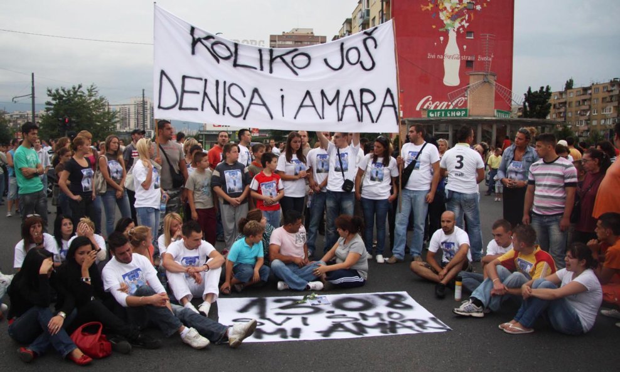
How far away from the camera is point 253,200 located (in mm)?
7891

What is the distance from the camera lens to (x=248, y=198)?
7.88 m

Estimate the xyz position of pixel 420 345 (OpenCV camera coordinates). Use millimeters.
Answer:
(1005, 1452, 4617)

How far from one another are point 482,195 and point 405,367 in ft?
48.8

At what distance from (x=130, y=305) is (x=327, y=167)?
4104 mm

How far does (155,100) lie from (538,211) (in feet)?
16.4

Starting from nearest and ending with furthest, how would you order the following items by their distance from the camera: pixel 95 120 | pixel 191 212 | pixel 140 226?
1. pixel 140 226
2. pixel 191 212
3. pixel 95 120

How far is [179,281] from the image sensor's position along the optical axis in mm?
5434

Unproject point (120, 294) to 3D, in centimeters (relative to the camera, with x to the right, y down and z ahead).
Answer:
(-177, 101, 475)

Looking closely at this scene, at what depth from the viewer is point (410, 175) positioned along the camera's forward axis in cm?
778

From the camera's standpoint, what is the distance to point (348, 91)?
7.12 m

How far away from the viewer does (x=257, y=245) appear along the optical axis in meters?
6.48

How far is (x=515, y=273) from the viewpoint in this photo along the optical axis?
533cm

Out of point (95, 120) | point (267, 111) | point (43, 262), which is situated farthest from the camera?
point (95, 120)

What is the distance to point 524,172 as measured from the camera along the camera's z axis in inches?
304

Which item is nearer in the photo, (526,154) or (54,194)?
(526,154)

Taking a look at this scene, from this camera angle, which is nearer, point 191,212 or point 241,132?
point 191,212

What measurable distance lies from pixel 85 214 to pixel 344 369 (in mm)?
5345

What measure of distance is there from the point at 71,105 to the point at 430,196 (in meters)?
35.4

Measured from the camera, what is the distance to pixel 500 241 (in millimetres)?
6145

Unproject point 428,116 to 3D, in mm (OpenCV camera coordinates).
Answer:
(9536, -5586, 40812)

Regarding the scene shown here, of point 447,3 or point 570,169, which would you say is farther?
point 447,3

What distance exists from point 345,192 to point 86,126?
34.5m
